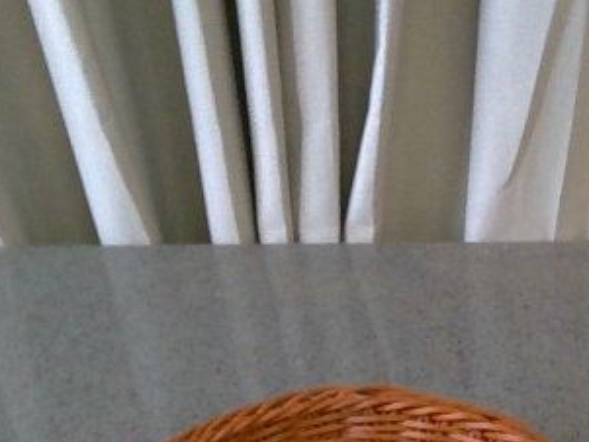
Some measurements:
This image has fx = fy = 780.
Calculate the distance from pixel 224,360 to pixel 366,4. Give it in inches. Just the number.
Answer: 10.8
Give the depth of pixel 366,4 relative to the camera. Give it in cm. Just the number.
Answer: 58.2
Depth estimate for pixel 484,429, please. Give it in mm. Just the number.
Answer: 344
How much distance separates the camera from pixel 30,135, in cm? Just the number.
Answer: 69.6
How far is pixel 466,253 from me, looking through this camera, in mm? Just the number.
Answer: 624
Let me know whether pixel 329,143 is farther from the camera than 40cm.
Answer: Yes
